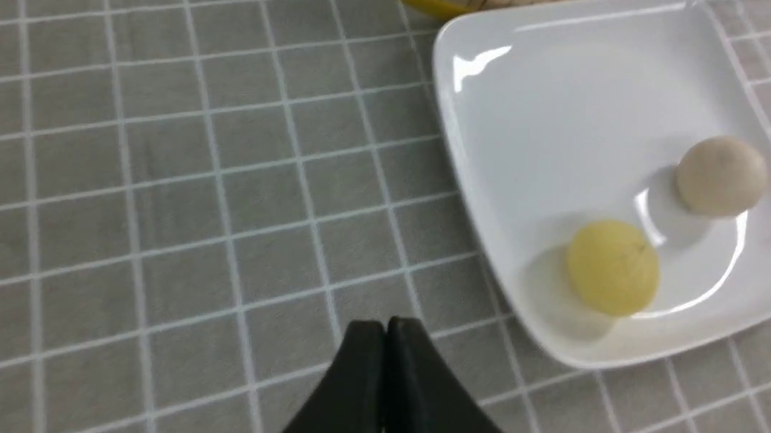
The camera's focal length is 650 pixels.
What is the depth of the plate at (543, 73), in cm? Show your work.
Real size ≈ 24.4 cm
Opposite edges: (553, 2), (697, 346)
Size in pixels = √((697 − 553)² + (346 − 2)²) = 373 px
Depth = focal length × real size ÷ size in pixels = 650 × 24.4 ÷ 373 = 42.5 cm
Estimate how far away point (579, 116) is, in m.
0.442
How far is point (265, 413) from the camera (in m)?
0.329
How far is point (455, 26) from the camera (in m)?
0.426
